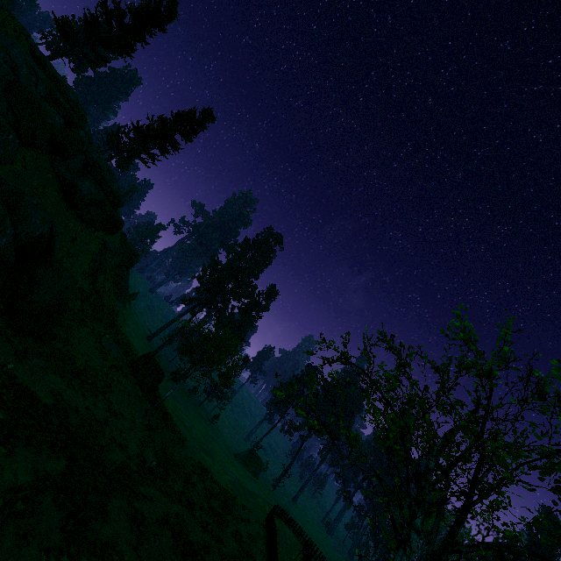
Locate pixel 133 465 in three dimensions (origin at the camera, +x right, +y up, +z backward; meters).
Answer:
(-8.50, -10.73, -16.23)

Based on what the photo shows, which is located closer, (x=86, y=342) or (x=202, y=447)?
(x=86, y=342)

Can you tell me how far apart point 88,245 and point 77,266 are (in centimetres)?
249

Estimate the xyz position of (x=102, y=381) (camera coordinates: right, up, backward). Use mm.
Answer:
(-12894, -7354, -20375)

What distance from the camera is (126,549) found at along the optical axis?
10922 millimetres

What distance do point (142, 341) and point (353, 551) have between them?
252ft

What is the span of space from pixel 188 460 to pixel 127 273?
89.8 ft

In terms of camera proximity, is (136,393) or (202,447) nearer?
(136,393)

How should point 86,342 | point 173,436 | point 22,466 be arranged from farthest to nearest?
1. point 173,436
2. point 86,342
3. point 22,466

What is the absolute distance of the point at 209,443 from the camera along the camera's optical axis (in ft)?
147

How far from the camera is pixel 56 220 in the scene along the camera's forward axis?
22.9 m

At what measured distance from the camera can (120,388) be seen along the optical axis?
21984 millimetres

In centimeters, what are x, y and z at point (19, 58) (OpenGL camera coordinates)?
(-1804, 1537, -1941)

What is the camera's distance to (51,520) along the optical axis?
30.5 ft

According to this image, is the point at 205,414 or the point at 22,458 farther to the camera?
the point at 205,414

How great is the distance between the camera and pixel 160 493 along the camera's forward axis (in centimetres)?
1644

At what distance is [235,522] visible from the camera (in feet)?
77.5

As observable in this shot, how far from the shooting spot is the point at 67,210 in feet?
77.8

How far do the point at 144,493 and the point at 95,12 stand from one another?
41.7 metres

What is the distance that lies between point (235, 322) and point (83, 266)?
143 ft

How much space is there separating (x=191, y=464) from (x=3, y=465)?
19599 mm

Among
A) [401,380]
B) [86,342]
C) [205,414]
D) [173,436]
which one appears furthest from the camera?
[205,414]

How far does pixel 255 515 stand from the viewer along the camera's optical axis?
1228 inches
